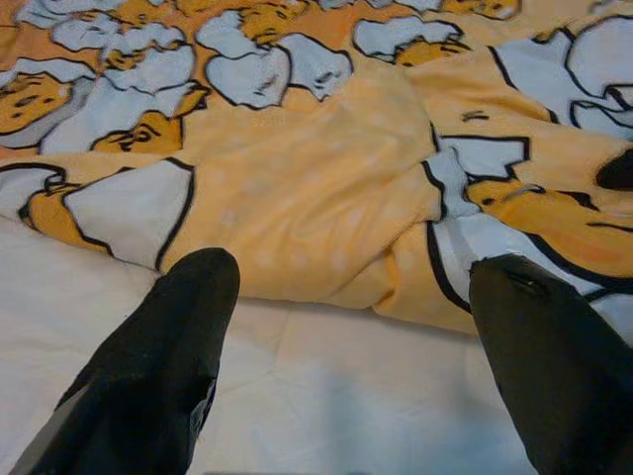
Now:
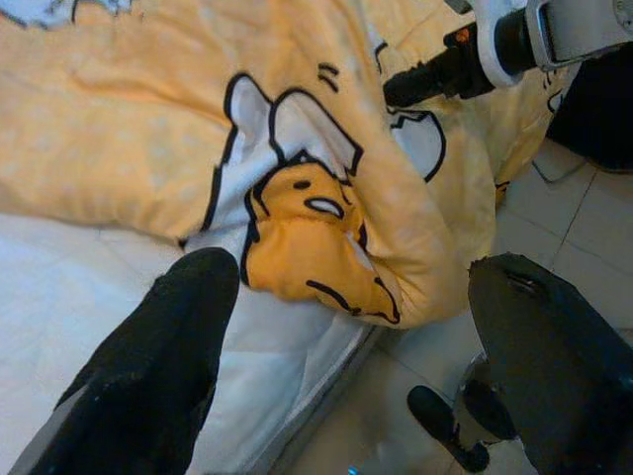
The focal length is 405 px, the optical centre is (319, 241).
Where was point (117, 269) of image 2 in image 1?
[290, 427]
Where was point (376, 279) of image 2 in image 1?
out of view
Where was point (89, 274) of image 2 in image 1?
[257, 425]
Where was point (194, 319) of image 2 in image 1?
on the gripper
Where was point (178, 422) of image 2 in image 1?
on the gripper
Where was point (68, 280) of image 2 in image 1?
[234, 427]
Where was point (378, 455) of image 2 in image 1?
out of view
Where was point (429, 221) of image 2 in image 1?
out of view
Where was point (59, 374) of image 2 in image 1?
out of view
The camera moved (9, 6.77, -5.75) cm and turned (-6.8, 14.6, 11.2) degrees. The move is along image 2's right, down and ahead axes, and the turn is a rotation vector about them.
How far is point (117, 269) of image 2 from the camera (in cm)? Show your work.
Same point in image 1: (290, 427)
Lens distortion: small
With the camera's turn undone = (290, 427) rotated by (6.8, -14.6, -11.2) degrees = (219, 390)
Parallax in y = 390 - 269 = 121 px
Pixels from centre = 390 - 241 = 149 px
Depth = (focal length * move down - pixels from centre * move ahead) / parallax = (405 * 6.77 - 149 * (-5.75)) / 121 = (2741.85 - (-856.75)) / 121 = 3598.6 / 121 = 29.7 cm
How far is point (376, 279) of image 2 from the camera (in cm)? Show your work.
Same point in image 1: out of view, so can't triangulate
Depth: about 32.4 cm
